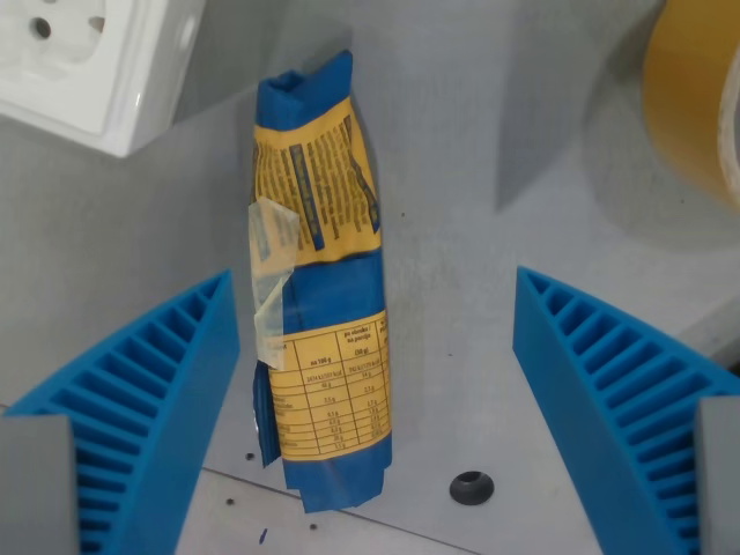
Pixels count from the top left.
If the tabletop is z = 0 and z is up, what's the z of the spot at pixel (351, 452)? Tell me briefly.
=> It's 0.028 meters up.
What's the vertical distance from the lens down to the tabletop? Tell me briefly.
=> It's 0.222 meters up.
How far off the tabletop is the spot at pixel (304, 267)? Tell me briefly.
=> It's 0.024 meters up.
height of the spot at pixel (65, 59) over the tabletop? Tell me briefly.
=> Its height is 0.038 meters.
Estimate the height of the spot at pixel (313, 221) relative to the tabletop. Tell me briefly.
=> Its height is 0.026 meters.
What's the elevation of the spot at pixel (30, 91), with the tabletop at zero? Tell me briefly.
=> Its height is 0.047 meters.
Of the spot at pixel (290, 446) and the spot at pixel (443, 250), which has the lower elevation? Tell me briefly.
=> The spot at pixel (443, 250) is lower.
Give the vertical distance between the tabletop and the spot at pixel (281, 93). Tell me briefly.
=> It's 0.030 meters up.
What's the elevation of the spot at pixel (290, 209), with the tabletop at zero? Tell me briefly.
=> Its height is 0.028 meters.
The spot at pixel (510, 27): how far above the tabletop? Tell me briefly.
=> Its height is 0.000 meters.
